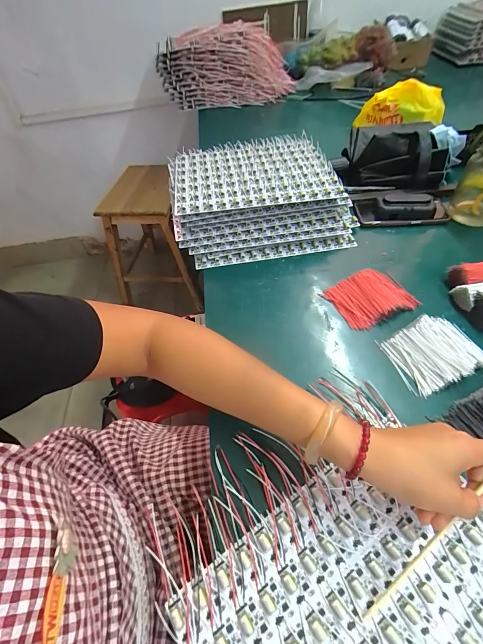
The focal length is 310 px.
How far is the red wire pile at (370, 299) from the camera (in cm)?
47.3
